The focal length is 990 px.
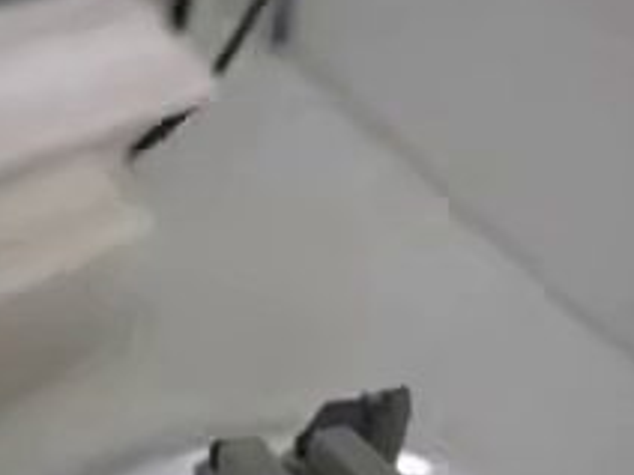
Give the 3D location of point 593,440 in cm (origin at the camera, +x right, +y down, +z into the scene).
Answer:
(12.8, 9.5, 45.2)

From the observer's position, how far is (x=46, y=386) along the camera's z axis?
39.5 centimetres

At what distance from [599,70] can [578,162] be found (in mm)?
52

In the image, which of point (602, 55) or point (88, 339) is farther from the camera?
point (602, 55)

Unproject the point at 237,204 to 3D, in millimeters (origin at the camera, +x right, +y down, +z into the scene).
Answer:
(-33, -15, 474)

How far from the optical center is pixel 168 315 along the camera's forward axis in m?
0.428

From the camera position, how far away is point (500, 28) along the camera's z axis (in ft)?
1.680

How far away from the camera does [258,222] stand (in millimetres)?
472

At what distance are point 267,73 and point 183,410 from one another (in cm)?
20.4

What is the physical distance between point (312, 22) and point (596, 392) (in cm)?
26.2

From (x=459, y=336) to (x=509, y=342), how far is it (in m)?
0.027

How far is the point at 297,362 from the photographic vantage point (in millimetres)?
431

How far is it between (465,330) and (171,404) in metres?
0.141

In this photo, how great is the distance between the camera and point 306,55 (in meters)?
0.553

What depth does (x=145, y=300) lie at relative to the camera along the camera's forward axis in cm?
42.9

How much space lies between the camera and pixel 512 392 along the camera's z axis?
1.494ft

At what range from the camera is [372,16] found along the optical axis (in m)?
0.569

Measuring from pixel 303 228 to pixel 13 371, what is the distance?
14.0 centimetres

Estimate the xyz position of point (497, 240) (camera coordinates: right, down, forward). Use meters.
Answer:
(0.095, 0.002, 0.514)
